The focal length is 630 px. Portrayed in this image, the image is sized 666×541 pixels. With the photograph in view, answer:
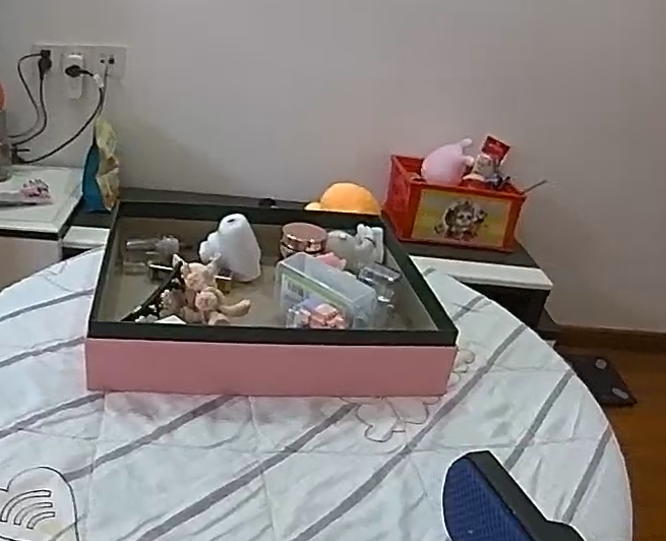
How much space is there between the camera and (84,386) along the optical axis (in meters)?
0.423

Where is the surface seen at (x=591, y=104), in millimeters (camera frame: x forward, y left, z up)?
(1708, -788, 477)

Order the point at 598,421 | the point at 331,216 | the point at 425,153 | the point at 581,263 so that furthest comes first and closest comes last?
the point at 581,263 > the point at 425,153 > the point at 331,216 > the point at 598,421

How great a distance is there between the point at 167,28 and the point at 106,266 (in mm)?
1158

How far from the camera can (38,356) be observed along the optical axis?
440 mm

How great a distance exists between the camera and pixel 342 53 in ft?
5.095

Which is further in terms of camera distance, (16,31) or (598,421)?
(16,31)

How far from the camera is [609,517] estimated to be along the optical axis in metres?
0.390

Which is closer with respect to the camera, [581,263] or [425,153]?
[425,153]

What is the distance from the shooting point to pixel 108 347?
1.353ft

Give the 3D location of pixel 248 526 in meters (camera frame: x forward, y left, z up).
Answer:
(0.343, 0.044, -0.149)

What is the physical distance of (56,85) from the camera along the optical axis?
145.4cm

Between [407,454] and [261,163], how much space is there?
4.300ft

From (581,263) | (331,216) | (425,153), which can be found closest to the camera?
(331,216)

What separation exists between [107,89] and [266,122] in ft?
1.397

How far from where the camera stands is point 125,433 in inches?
15.37

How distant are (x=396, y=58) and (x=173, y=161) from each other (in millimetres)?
653

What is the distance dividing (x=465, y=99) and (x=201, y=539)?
152.7 cm

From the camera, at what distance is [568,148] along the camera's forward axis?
175.5 cm

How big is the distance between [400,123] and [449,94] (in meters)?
0.163

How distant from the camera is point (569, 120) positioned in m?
1.719

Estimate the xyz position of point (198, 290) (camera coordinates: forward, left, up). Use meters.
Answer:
(0.505, 0.110, -0.016)

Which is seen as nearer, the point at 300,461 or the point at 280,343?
the point at 300,461
